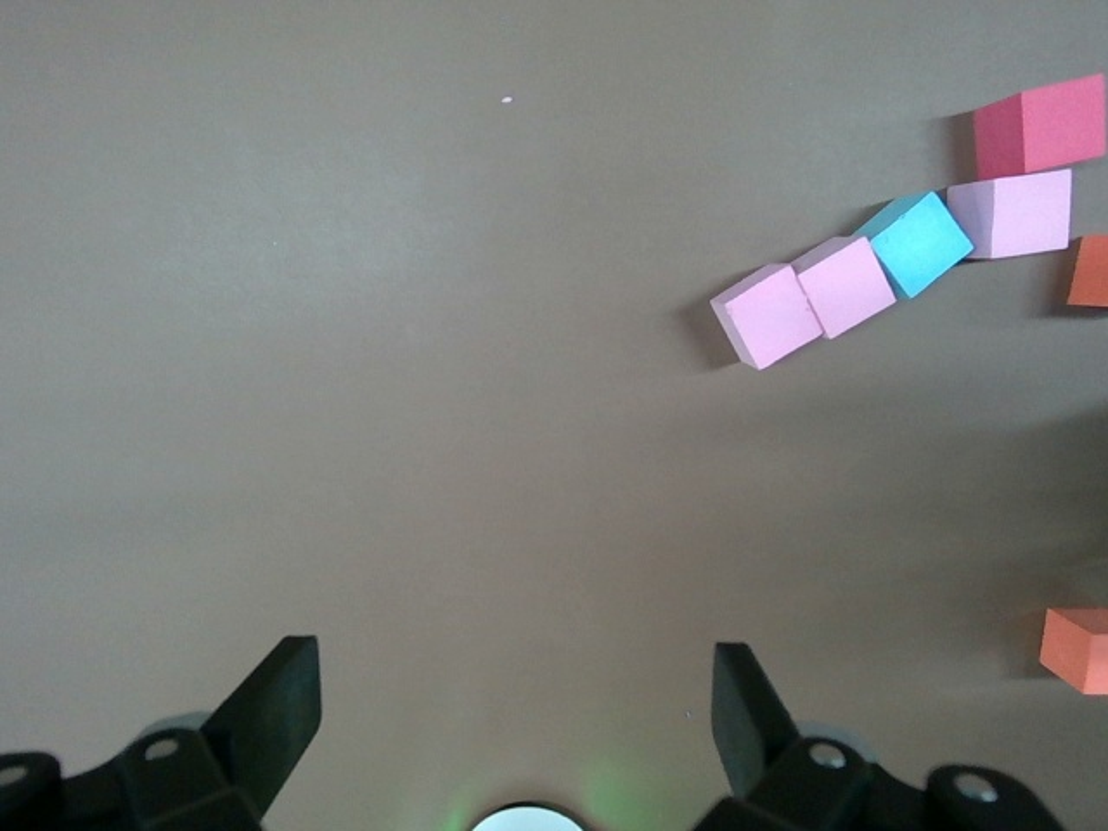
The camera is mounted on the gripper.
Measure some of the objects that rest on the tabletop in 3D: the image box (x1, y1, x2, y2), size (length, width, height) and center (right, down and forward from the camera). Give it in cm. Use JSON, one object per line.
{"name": "light purple cube", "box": [947, 170, 1072, 260], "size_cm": [7.0, 6.0, 6.2], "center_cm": [36.7, -16.3, 54.7]}

